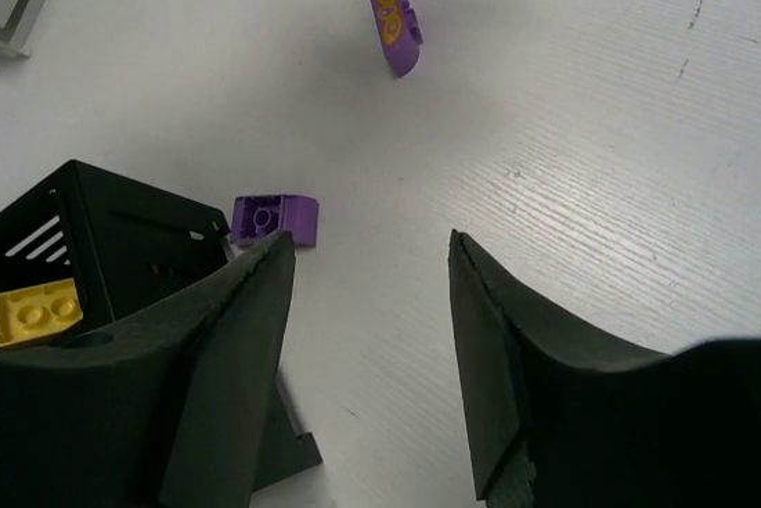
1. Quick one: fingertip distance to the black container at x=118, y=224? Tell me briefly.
Something like 19.9 centimeters.
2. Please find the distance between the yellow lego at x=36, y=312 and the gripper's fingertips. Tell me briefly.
Looks like 25.4 centimeters.
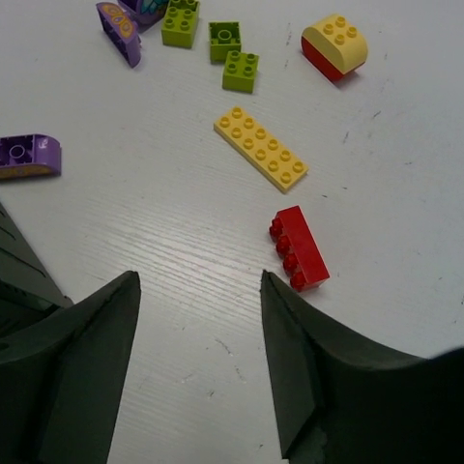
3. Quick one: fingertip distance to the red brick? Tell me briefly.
Something like 16.4 centimeters.
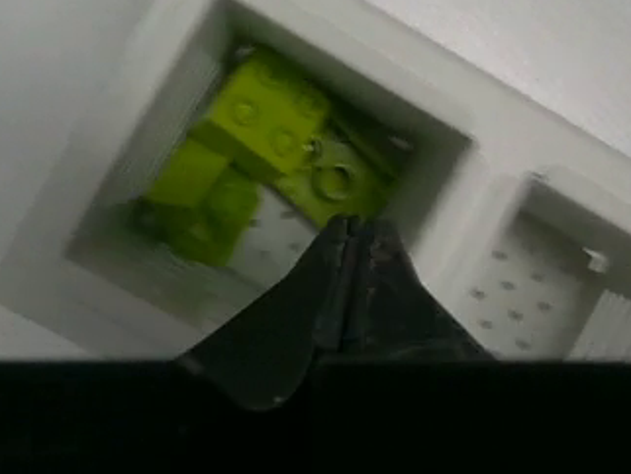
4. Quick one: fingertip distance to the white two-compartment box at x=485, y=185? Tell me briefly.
Something like 5.1 centimeters.
